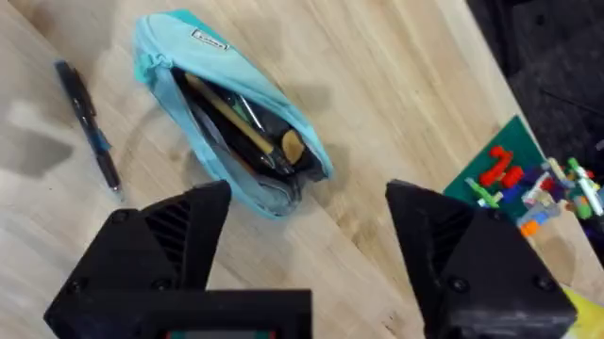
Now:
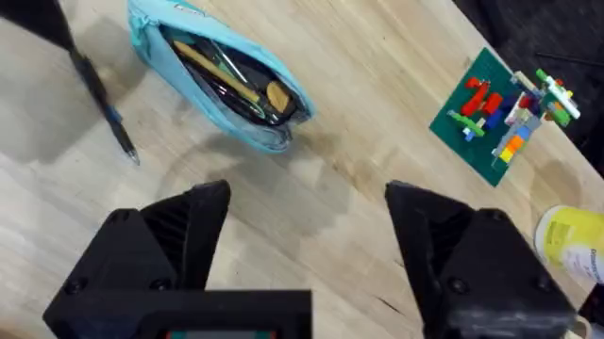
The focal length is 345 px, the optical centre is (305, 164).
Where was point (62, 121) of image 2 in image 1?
[38, 142]
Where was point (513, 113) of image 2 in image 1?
[534, 194]
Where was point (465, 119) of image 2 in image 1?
[482, 190]
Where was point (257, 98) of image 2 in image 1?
[270, 149]
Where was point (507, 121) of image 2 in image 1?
[525, 202]
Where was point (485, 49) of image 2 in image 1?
[517, 117]
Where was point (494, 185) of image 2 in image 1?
hidden
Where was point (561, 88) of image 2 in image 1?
[590, 181]
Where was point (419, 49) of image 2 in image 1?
[450, 108]
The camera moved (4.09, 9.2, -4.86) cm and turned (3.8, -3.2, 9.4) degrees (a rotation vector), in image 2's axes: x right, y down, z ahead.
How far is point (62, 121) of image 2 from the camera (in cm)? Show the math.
Same point in image 1: (38, 142)
Lens distortion: small
Without the rotation = (38, 142) rotated by (-3.8, 3.2, -9.4) degrees = (69, 206)
Shift in y = 206 - 121 = 85 px
Pixels from centre = 206 - 164 = 42 px
Depth = (focal length * move down - pixels from centre * move ahead) / shift = (345 * 9.2 - 42 * (-4.86)) / 85 = (3174 - (-204.12)) / 85 = 3378.12 / 85 = 39.7 cm
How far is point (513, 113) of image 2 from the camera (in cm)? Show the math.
Same point in image 1: (534, 194)
Lens distortion: small
Without the rotation = (534, 194) rotated by (-3.8, 3.2, -9.4) degrees = (568, 178)
Shift in y = 178 - 113 = 65 px
Pixels from centre = 178 - 164 = 14 px
Depth = (focal length * move down - pixels from centre * move ahead) / shift = (345 * 9.2 - 14 * (-4.86)) / 65 = (3174 - (-68.04)) / 65 = 3242.04 / 65 = 49.9 cm
